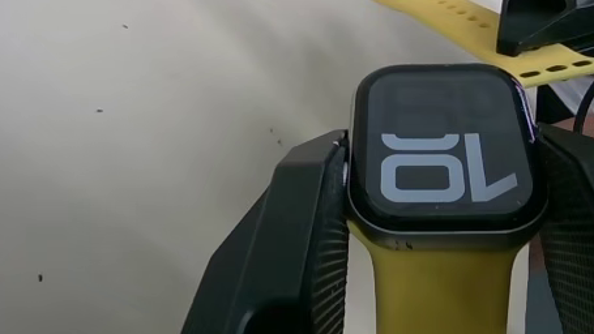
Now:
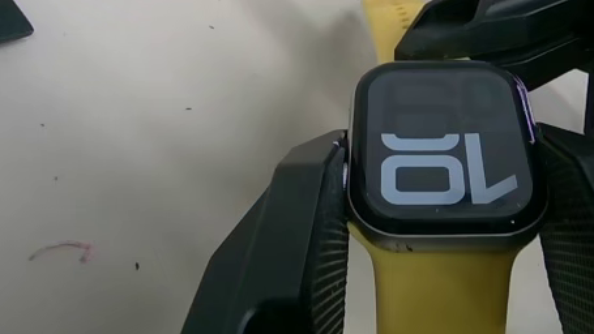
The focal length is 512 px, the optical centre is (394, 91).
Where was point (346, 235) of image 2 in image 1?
on the gripper
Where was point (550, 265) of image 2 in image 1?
on the gripper
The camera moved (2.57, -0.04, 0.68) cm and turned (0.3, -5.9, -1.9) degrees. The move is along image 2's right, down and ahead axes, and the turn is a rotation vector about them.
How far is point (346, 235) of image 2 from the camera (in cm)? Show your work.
Match in image 1: it moves with the camera, so can't triangulate
Depth by eye ≈ 9.0 cm
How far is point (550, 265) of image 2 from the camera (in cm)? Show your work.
Match in image 1: it moves with the camera, so can't triangulate
Depth by eye ≈ 8.9 cm
